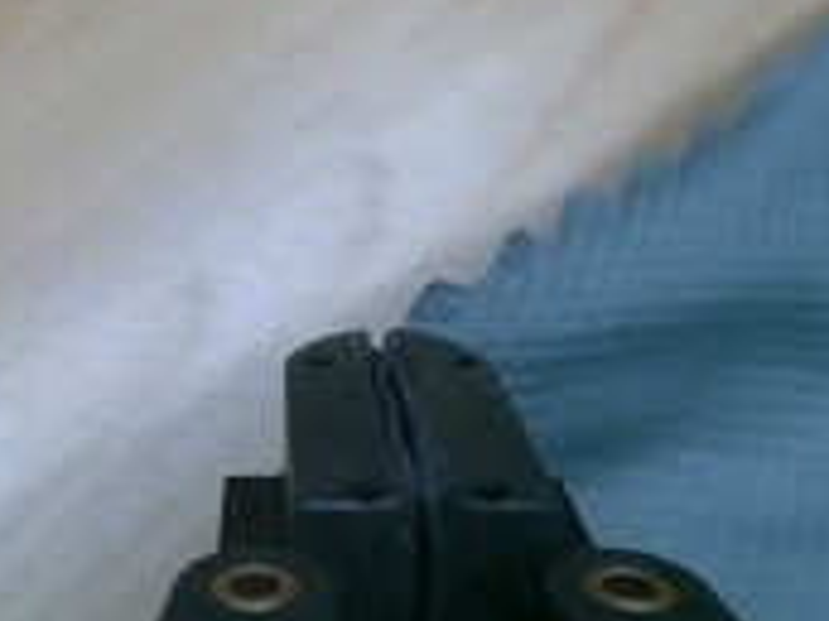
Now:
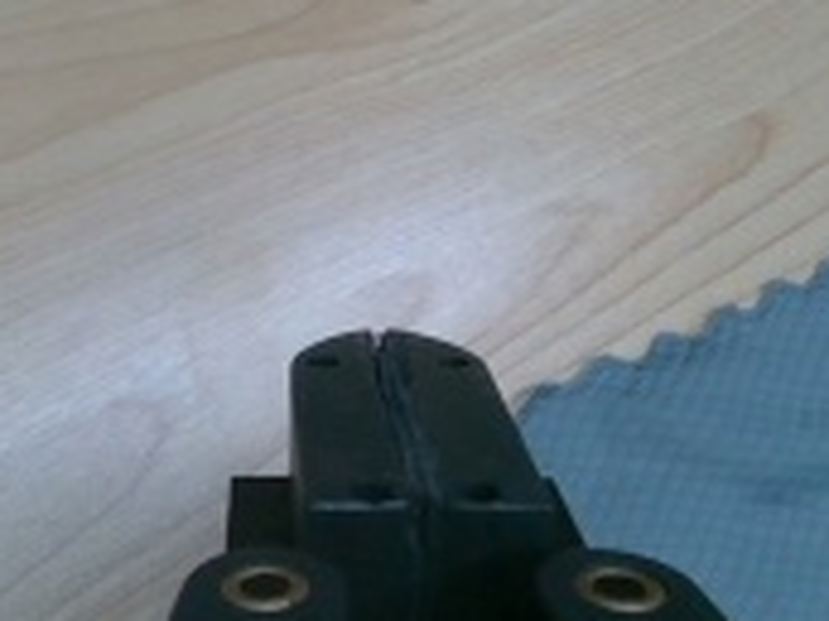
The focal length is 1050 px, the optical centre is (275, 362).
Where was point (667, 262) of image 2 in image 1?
[42, 556]
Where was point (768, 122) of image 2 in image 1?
[209, 288]
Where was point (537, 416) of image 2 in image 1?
out of view
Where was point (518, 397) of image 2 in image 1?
out of view
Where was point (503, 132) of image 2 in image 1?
out of view
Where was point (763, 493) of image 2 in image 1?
out of view
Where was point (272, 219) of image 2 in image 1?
out of view
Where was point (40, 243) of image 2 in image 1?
out of view
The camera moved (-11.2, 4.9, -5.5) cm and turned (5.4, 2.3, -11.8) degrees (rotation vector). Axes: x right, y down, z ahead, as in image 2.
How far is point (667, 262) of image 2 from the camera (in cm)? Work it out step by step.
Match in image 1: (42, 556)
Lens distortion: small
Without the rotation = (42, 556) rotated by (-5.4, -2.3, 11.8) degrees = (-54, 604)
Disparity in x = -54 - 667 = -721 px
Pixels from centre = -54 - 275 = -329 px
Depth = (focal length · move right - pixels from centre · move ahead) / disparity = (1050 · (-11.2) - (-329) · (-5.5)) / (-721) = (-11760 - 1809.5) / (-721) = -13569.5 / (-721) = 18.8 cm
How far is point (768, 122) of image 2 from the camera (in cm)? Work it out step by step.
Match in image 1: (209, 288)
Lens distortion: small
Without the rotation = (209, 288) rotated by (-5.4, -2.3, 11.8) degrees = (173, 370)
Disparity in x = 173 - 768 = -595 px
Pixels from centre = 173 - 275 = -102 px
Depth = (focal length · move right - pixels from centre · move ahead) / disparity = (1050 · (-11.2) - (-102) · (-5.5)) / (-595) = (-11760 - 561) / (-595) = -12321 / (-595) = 20.7 cm
